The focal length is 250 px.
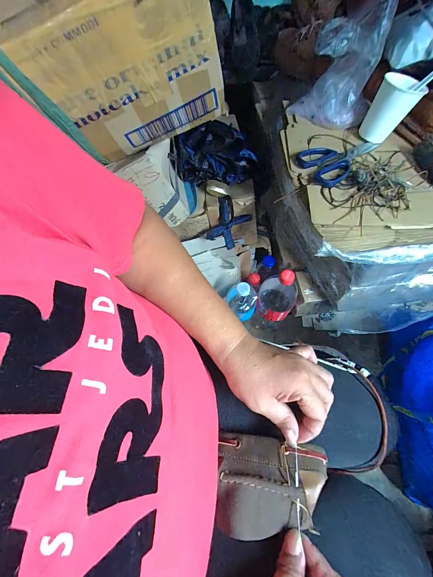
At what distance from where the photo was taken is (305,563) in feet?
0.728

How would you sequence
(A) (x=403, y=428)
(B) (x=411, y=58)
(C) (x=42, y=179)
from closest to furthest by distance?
(C) (x=42, y=179) → (B) (x=411, y=58) → (A) (x=403, y=428)

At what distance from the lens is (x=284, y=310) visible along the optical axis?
24.09 inches

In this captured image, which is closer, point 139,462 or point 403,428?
point 139,462

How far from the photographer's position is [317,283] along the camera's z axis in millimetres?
618

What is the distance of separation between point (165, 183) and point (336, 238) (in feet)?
1.030

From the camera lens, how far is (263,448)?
265mm

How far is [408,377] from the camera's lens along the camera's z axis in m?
0.520

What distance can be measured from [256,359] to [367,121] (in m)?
0.477

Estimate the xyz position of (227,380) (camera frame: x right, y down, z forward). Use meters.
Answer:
(0.012, 0.096, 0.266)

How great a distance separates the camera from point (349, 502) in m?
0.296

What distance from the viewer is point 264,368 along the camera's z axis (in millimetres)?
248

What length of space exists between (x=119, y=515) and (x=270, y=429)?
0.184 metres

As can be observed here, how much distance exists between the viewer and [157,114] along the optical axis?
381 mm

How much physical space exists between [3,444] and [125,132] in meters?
0.426

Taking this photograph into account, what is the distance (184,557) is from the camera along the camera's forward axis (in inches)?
6.98

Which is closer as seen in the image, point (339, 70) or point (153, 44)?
point (153, 44)

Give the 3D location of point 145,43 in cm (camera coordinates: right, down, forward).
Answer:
(-8.4, -29.4, 29.2)

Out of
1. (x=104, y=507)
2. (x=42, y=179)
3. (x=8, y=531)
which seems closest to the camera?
(x=8, y=531)

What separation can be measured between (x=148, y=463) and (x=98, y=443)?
45 mm

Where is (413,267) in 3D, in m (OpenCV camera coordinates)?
(0.350, -0.038, 0.444)

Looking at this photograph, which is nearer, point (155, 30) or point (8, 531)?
point (8, 531)

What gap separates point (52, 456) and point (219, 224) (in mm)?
519
